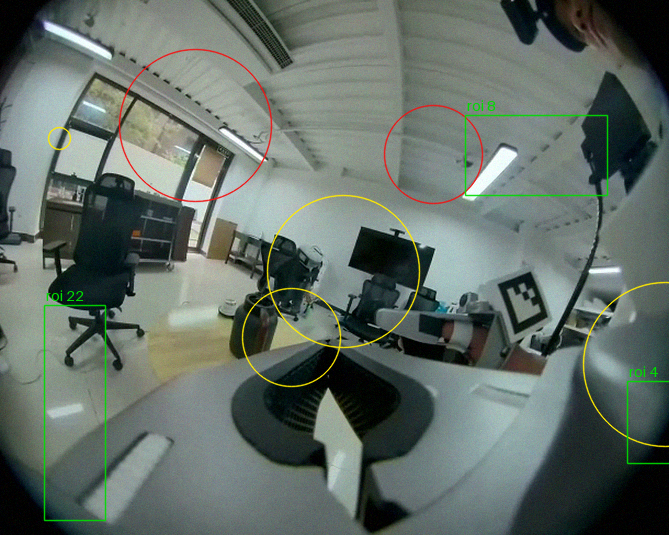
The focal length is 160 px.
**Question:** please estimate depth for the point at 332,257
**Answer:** 10.6 ft

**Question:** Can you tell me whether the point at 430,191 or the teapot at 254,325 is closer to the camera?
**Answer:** the teapot at 254,325

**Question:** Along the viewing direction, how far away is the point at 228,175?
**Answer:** 10.6 ft

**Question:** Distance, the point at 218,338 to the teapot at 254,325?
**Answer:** 0.7 ft

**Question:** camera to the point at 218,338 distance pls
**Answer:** 1.6 ft

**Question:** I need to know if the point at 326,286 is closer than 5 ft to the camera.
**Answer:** nope

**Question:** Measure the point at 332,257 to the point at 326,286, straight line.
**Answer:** 2.0 ft

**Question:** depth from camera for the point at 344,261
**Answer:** 10.4 ft

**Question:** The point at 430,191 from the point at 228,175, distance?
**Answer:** 14.5 ft

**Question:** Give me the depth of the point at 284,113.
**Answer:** 6.4 ft

